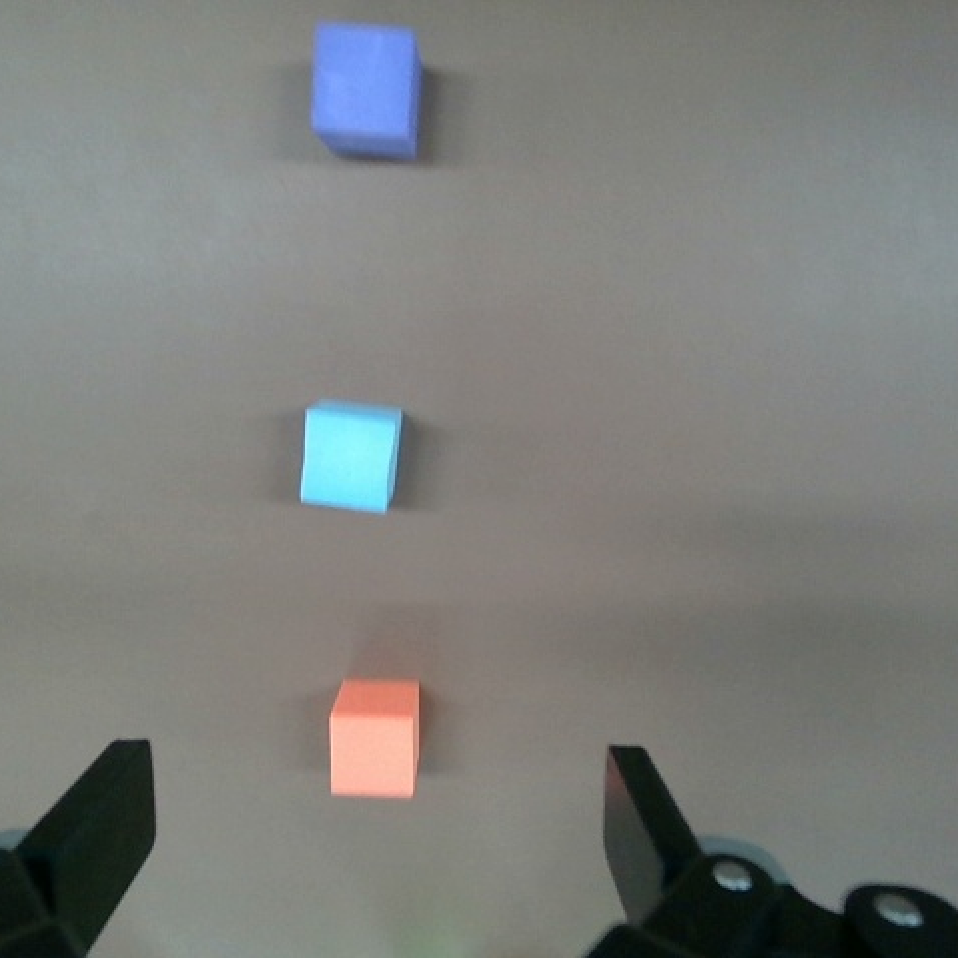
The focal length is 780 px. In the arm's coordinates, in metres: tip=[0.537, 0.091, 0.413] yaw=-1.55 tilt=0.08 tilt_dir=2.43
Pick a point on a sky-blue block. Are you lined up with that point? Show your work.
Sky-blue block: at (350, 438)
Where the gripper would land: (447, 466)
Error right in the picture ≈ -0.061 m
Error up in the picture ≈ 0.028 m
Picture right, in the arm's axes = (cos(yaw), sin(yaw)) = (cos(-1.55), sin(-1.55)) = (0.021, -1.000)
Picture up, in the arm's axes = (-sin(yaw), cos(yaw)) = (1.000, 0.021)
Move = error right × picture right + error up × picture up = -0.061 × (0.021, -1.000) + 0.028 × (1.000, 0.021) = (0.027, 0.062) m
Goal = tip + move = (0.537, 0.091) + (0.027, 0.062) = (0.564, 0.153) m
Distance to move = √(0.027² + 0.062²) = 0.068 m
Lined up (within 0.02 m)? 0.068 ≥ 0.02, so no
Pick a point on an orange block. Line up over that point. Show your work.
Orange block: at (378, 709)
Where the gripper would land: (447, 466)
Error right in the picture ≈ -0.051 m
Error up in the picture ≈ -0.176 m
Picture right, in the arm's axes = (cos(yaw), sin(yaw)) = (cos(-1.55), sin(-1.55)) = (0.021, -1.000)
Picture up, in the arm's axes = (-sin(yaw), cos(yaw)) = (1.000, 0.021)
Move = error right × picture right + error up × picture up = -0.051 × (0.021, -1.000) + (-0.176) × (1.000, 0.021) = (-0.177, 0.047) m
Goal = tip + move = (0.537, 0.091) + (-0.177, 0.047) = (0.360, 0.138) m
Distance to move = √((-0.177)² + 0.047²) = 0.183 m
Already lined up (within 0.02 m)? 0.183 ≥ 0.02, so no
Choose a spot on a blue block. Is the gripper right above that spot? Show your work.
Blue block: at (364, 60)
Where the gripper would land: (447, 466)
Error right in the picture ≈ -0.047 m
Error up in the picture ≈ 0.258 m
Picture right, in the arm's axes = (cos(yaw), sin(yaw)) = (cos(-1.55), sin(-1.55)) = (0.021, -1.000)
Picture up, in the arm's axes = (-sin(yaw), cos(yaw)) = (1.000, 0.021)
Move = error right × picture right + error up × picture up = -0.047 × (0.021, -1.000) + 0.258 × (1.000, 0.021) = (0.257, 0.052) m
Goal = tip + move = (0.537, 0.091) + (0.257, 0.052) = (0.794, 0.143) m
Distance to move = √(0.257² + 0.052²) = 0.262 m
Lined up (within 0.02 m)? 0.262 ≥ 0.02, so no
